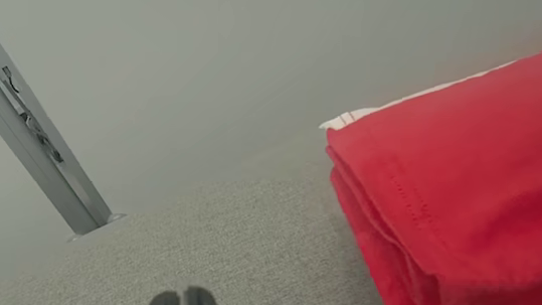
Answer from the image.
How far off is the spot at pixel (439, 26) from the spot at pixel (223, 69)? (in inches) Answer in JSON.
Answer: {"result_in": 11.3}
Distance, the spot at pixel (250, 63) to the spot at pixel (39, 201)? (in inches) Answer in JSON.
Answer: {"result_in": 14.7}
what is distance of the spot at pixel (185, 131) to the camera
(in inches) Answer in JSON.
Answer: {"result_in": 28.9}
